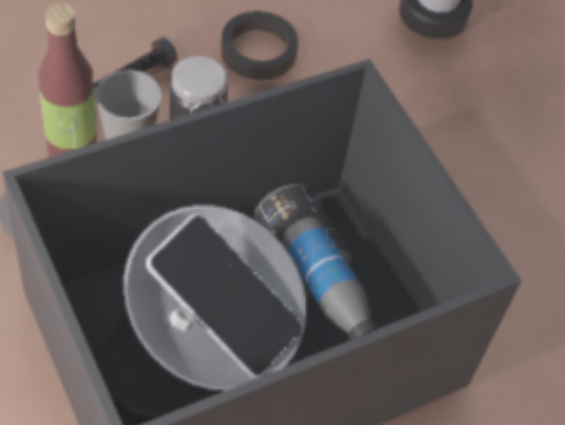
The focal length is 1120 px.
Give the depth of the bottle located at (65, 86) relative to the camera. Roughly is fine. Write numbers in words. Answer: Four feet
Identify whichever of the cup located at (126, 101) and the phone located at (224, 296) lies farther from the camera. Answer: The cup
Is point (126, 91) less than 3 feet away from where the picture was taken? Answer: No
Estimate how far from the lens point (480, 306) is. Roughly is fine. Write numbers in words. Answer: Three feet
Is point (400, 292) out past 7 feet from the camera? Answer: No
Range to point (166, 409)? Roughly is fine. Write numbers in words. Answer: Four feet
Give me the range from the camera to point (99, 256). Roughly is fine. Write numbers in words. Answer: Four feet
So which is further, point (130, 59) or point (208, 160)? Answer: Point (130, 59)
